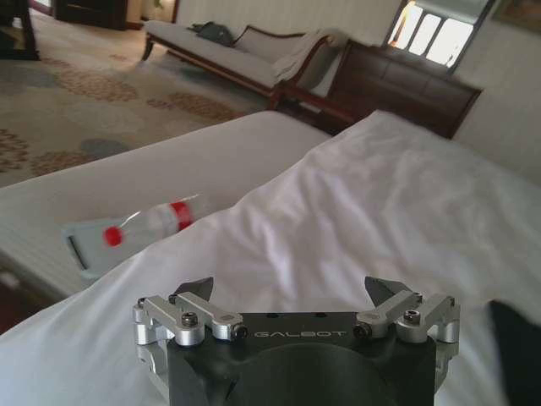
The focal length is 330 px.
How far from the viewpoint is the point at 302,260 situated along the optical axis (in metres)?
0.417

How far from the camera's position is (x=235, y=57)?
3007 millimetres

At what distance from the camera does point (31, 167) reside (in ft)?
4.528

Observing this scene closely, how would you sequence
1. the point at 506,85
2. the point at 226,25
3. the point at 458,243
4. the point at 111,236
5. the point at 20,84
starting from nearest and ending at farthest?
the point at 111,236 → the point at 458,243 → the point at 20,84 → the point at 506,85 → the point at 226,25

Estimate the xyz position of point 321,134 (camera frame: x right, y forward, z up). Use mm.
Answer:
(235, 1591, 347)

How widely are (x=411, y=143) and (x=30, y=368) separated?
123.7 centimetres

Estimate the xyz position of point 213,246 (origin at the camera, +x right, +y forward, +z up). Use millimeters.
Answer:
(-65, 373, -43)

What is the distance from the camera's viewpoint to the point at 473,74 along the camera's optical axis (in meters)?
2.943

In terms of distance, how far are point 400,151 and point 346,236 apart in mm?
671

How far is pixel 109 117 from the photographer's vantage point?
6.620ft

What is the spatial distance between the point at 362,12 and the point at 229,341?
142.09 inches

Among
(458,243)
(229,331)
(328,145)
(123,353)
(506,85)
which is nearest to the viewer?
(229,331)

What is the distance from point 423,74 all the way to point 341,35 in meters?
0.747

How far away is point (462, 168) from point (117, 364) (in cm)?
117.0

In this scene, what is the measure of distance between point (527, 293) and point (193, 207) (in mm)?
584

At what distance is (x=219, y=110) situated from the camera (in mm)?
2794

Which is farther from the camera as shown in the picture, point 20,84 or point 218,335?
point 20,84

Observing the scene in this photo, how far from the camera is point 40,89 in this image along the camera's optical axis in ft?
6.645

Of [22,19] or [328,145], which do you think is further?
[22,19]

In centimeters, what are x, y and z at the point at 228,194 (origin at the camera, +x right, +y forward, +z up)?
(-10.9, 84.1, 3.4)

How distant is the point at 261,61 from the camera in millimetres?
3118

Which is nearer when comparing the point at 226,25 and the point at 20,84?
the point at 20,84

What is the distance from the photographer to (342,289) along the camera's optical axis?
16.27 inches
